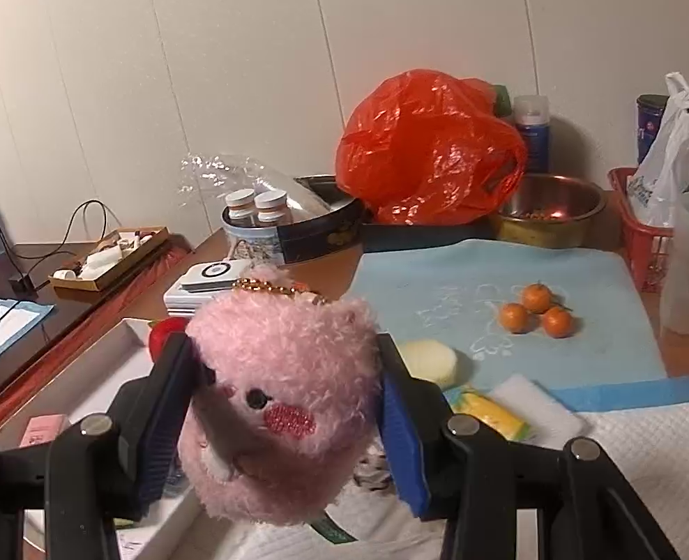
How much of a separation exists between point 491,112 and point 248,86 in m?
0.526

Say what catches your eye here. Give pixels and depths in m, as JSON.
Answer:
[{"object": "metal bowl", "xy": [549, 206], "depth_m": 0.627}, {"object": "pink plush toy", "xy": [284, 388], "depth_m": 0.097}, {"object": "red basket", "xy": [640, 234], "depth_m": 0.428}]

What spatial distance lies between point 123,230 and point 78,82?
453 millimetres

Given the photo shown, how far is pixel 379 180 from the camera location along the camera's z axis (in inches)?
24.34

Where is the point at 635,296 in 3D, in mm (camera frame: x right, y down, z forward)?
(373, 33, 456)

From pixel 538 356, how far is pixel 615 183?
0.990ft

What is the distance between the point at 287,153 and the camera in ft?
2.919

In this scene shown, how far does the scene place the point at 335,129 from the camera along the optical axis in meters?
0.834

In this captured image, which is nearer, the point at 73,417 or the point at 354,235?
the point at 73,417

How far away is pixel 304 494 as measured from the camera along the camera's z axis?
10.4 cm

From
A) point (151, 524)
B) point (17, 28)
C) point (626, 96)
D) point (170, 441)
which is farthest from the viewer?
point (17, 28)

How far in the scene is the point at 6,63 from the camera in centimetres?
94.6

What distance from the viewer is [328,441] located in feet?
0.328

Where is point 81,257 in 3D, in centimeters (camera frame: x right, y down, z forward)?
(-70.9, -4.6, 100.9)

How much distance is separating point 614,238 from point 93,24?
48.93 inches

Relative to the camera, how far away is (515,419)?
306 mm

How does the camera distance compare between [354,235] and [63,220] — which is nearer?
[354,235]

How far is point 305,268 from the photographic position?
26.41 inches
